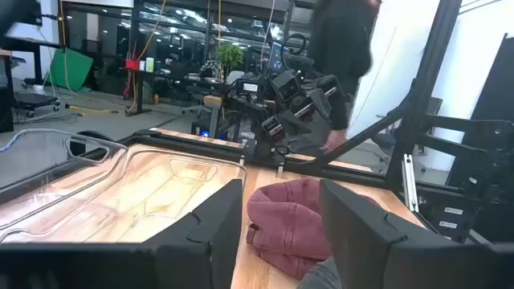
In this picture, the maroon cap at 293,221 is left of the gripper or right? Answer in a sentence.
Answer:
To reach the maroon cap at 293,221, the hand has to go right.
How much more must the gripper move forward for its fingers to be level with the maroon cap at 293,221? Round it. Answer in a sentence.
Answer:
Only counting the approach direction, the maroon cap at 293,221 is forward of the fingertip plane by 19 centimeters.
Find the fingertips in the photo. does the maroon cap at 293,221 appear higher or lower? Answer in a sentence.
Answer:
The maroon cap at 293,221 is lower in the photo.
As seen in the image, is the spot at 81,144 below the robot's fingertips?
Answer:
No.
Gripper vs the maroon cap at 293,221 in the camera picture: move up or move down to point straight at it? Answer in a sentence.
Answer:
In this camera frame, the fingers aim at the maroon cap at 293,221 once they move down.
